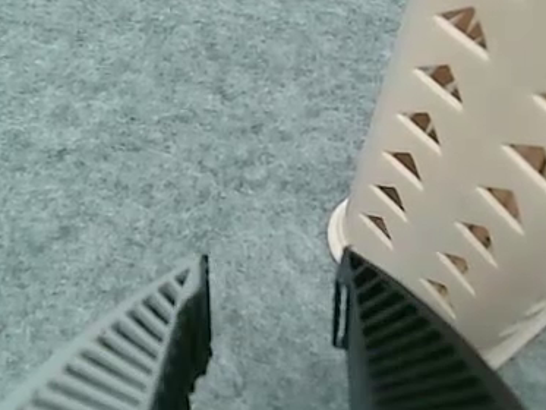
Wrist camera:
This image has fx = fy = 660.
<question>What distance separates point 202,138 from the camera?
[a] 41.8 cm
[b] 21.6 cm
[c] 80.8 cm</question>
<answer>[b] 21.6 cm</answer>
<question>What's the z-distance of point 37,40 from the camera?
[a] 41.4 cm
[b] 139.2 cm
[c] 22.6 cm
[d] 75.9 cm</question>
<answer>[c] 22.6 cm</answer>
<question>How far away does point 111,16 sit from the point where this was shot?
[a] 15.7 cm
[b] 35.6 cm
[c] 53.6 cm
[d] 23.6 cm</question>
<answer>[d] 23.6 cm</answer>
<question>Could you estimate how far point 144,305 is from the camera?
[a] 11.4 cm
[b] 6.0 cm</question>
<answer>[a] 11.4 cm</answer>
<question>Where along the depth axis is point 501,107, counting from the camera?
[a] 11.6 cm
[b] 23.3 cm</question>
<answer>[a] 11.6 cm</answer>
